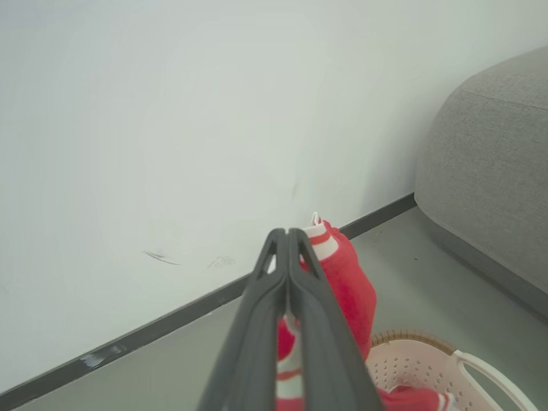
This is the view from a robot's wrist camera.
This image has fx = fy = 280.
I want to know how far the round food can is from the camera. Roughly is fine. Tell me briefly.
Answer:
I'd need a view that shows the round food can, and this one doesn't.
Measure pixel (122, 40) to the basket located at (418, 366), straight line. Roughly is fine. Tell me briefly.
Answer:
Straight line: 0.50 metres.
